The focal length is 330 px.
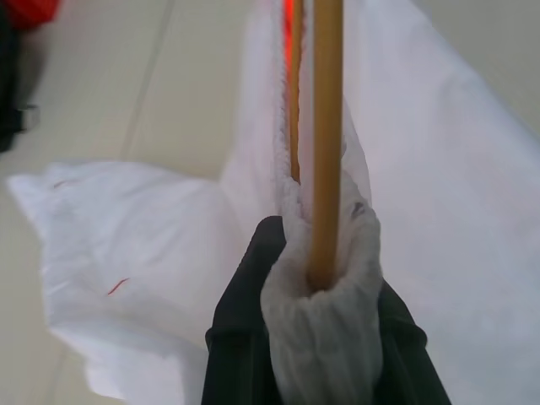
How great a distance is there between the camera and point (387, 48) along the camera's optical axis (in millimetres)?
228

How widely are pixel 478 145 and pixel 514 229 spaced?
51 millimetres

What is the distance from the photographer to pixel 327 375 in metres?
0.062

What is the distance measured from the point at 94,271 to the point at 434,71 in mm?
282

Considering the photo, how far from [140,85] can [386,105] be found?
9.28 inches

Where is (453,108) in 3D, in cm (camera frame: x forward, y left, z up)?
(20.1, -11.2, 5.8)

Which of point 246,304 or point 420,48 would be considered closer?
point 246,304

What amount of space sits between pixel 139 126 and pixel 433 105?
0.794ft

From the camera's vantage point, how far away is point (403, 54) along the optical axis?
224 millimetres

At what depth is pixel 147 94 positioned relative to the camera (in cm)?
31.5

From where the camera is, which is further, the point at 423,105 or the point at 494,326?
the point at 423,105

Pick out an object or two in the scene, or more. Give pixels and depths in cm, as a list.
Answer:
- bunched fabric (321, 337): 6.2 cm

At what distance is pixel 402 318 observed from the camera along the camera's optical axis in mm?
65

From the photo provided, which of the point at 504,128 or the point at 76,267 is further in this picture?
the point at 76,267

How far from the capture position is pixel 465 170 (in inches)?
7.30

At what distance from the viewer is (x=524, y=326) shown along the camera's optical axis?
155mm

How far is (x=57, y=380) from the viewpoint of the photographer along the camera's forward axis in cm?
23.5

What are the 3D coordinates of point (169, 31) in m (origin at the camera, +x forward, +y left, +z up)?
(0.342, 0.104, 0.178)
